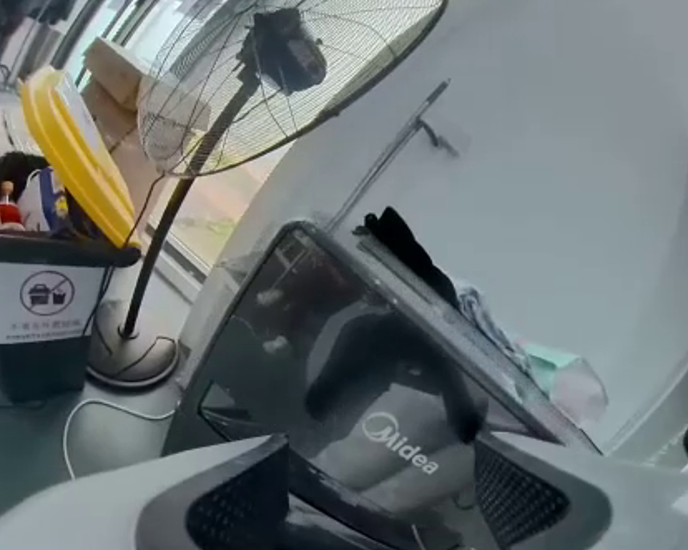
The machine @ 364,374 lies at roughly 7.9 centimetres from the camera.
Along the camera's viewing axis, the surface at 393,102 is 72.6 centimetres out.
The surface at 491,333 lies at roughly 32.9 centimetres from the camera.
The z-distance from the camera to the surface at 427,275 is 34.6 centimetres.
Between the surface at 261,379 and the surface at 619,353, the one lying at greater depth is the surface at 619,353.
The distance from the surface at 261,379 to the machine @ 364,374 is 3.8 centimetres.
A string stretched from the surface at 491,333 to the surface at 393,102 would measure 75.6 centimetres.
